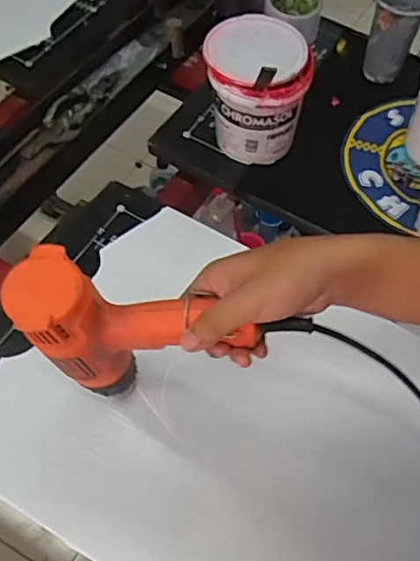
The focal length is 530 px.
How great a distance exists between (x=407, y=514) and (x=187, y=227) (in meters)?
0.429

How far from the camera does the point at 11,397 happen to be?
0.573 m

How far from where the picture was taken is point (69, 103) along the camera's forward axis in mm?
798

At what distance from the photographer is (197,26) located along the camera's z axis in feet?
3.029

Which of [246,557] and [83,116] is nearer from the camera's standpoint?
[246,557]

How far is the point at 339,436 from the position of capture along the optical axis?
1.823ft

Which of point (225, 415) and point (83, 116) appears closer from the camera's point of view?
point (225, 415)

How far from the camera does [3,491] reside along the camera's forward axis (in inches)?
20.55

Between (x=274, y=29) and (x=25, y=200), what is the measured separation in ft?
1.317

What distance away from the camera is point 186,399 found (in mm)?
580

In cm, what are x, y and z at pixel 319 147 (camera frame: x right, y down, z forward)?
(16.4, -18.7, 81.7)

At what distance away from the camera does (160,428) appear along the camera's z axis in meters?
0.560

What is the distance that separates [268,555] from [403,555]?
0.438ft

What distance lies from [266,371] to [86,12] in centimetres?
71.5

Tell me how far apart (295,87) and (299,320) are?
0.391m

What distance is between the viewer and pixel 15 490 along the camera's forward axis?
20.57 inches

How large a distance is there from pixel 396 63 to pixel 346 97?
0.282 ft

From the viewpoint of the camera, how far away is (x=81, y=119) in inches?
31.21

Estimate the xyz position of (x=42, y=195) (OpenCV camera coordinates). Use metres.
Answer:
(-0.236, -0.112, 0.794)

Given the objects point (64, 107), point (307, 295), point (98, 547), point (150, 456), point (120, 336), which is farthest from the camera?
point (64, 107)

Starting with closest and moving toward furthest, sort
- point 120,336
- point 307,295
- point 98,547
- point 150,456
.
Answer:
point 307,295 → point 120,336 → point 98,547 → point 150,456

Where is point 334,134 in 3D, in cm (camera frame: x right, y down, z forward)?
(19.0, -20.9, 83.5)

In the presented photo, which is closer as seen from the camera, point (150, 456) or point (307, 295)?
point (307, 295)
